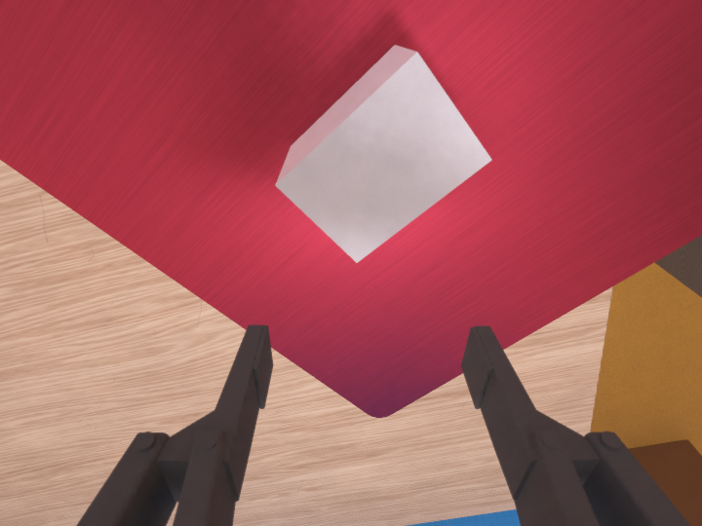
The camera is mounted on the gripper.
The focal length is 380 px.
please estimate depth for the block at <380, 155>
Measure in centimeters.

15.9 centimeters.

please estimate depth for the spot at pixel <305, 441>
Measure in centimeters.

37.0 centimeters.

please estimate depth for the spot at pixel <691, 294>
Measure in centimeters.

115.3 centimeters.

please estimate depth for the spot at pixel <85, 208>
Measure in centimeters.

23.5 centimeters.

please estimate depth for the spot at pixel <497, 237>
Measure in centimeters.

25.4 centimeters.

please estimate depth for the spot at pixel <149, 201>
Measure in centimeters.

23.3 centimeters.

